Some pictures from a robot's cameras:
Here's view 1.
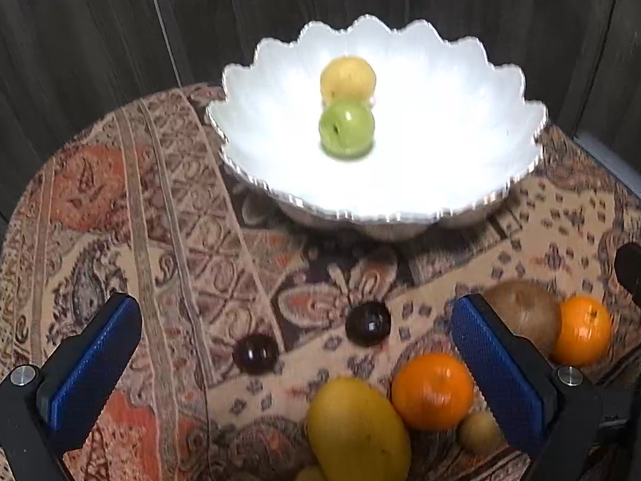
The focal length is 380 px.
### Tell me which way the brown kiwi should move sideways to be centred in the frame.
Left

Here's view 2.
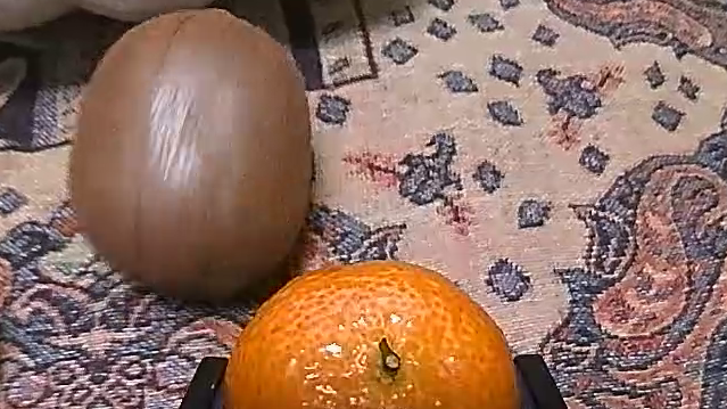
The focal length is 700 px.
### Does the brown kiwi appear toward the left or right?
Left

